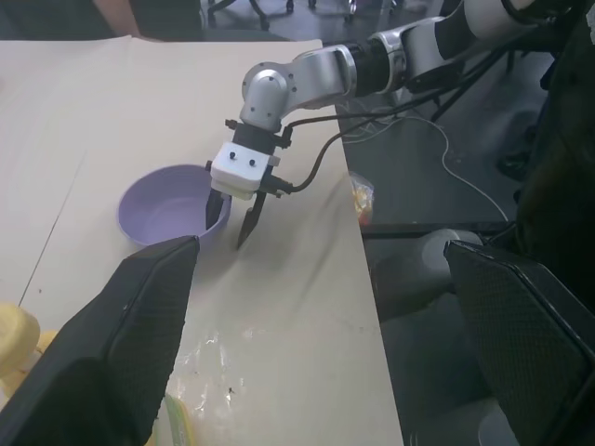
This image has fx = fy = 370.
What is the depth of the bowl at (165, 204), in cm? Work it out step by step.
Physical size: about 12.4 cm
Opposite edges: (120, 203), (230, 207)
Size in pixels = sqrt((230 - 120)^2 + (207 - 203)^2) = 110 px
Depth = focal length * physical size / size in pixels = 370 * 12.4 / 110 = 41.7 cm
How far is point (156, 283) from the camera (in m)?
0.07
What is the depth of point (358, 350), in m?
0.36
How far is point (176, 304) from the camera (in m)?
0.08
